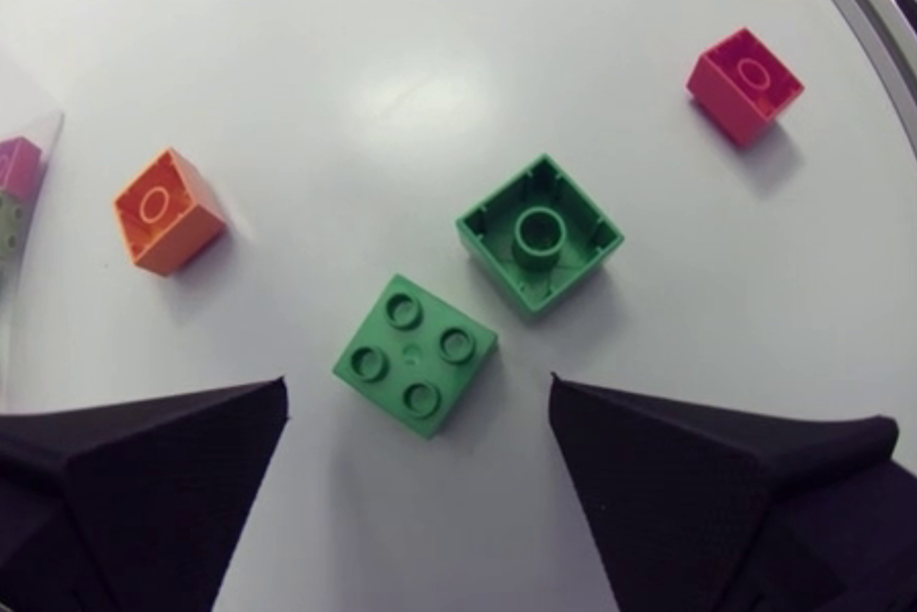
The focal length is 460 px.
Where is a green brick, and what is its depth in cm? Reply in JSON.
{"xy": [420, 346], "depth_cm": 11.5}
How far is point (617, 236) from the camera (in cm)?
11.0
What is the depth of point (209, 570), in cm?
6.3
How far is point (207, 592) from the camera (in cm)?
6.2
